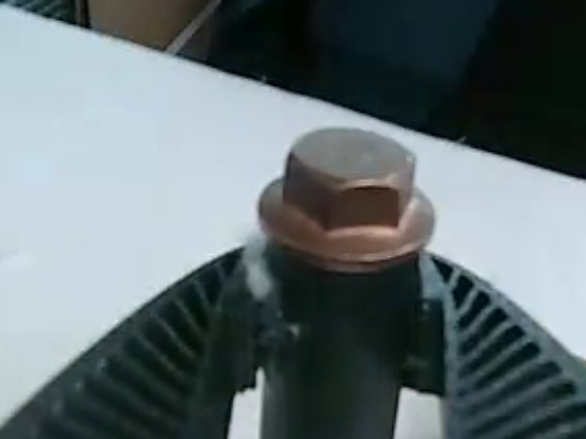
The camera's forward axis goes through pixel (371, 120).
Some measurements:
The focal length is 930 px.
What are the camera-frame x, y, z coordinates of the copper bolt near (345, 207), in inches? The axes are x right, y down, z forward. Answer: (-0.1, 0.4, 4.3)
